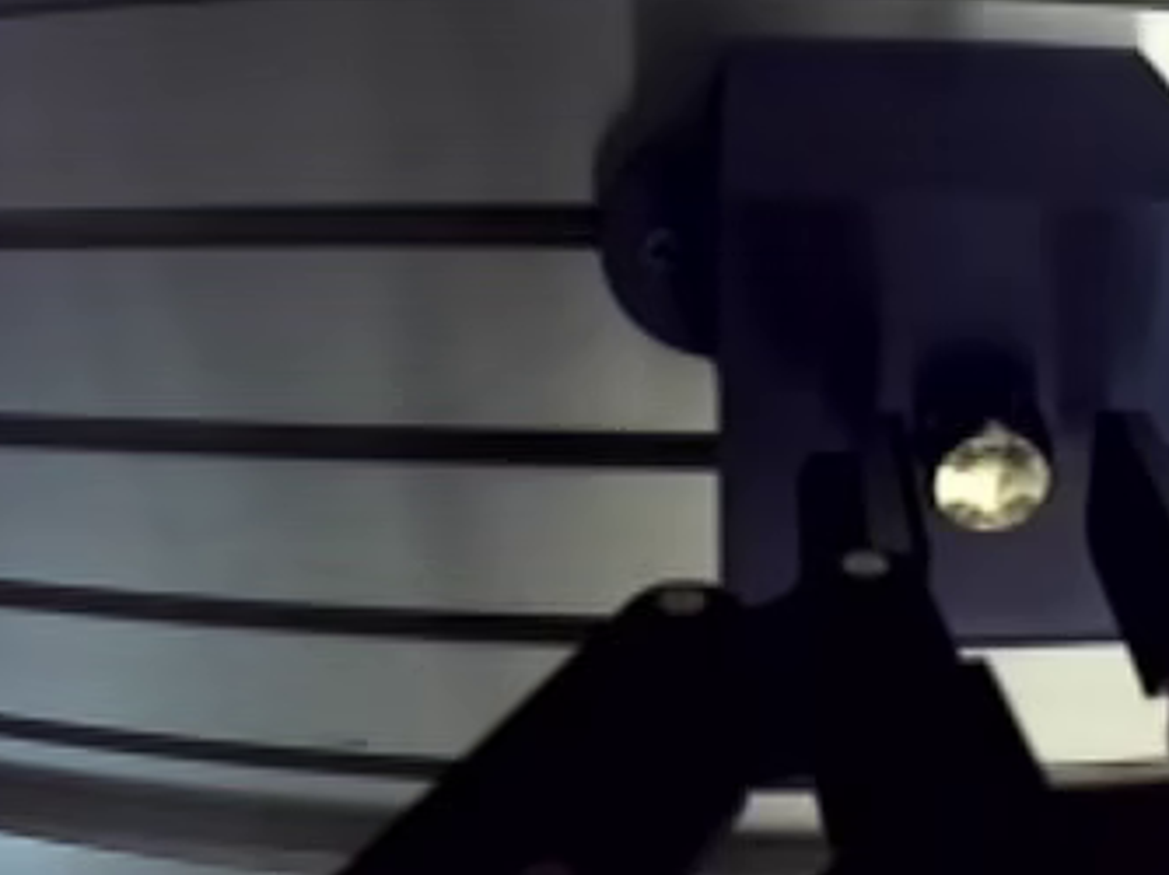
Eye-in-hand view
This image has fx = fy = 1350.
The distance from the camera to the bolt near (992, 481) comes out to 0.179 meters.
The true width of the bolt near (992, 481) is 0.016 meters.
